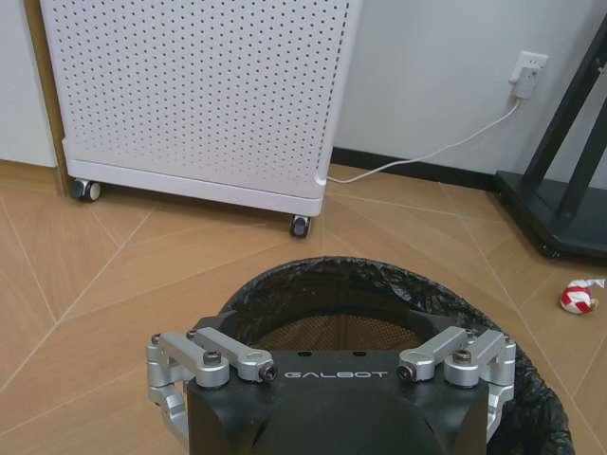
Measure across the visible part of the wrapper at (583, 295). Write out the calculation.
Actual size ~ 7.2 cm
Endpoints: (583, 279), (583, 314)
Size in the image = 314 - 279 = 35 px
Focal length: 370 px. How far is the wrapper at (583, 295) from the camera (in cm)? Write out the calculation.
Depth = focal length * actual size / size in the image = 370 * 7.2 / 35 = 76.1 cm
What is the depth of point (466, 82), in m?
1.10
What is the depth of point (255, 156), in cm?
73.8
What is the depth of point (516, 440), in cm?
25.0
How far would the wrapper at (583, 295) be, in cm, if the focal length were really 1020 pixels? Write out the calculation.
Depth = focal length * actual size / size in the image = 1020 * 7.2 / 35 = 209.8 cm
